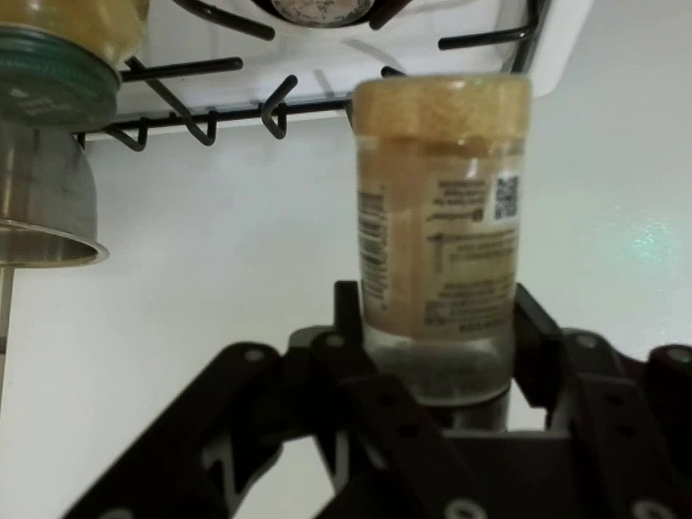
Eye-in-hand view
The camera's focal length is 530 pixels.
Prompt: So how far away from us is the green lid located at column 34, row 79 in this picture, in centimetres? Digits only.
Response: 13.5

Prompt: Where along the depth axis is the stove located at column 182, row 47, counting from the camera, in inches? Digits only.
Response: 13.3

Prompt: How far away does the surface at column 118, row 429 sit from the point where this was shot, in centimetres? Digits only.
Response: 48.3

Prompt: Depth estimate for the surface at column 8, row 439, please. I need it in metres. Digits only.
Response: 0.506

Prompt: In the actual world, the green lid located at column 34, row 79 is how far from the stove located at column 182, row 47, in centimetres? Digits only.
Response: 22.5

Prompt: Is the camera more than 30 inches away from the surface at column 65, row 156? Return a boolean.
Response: false

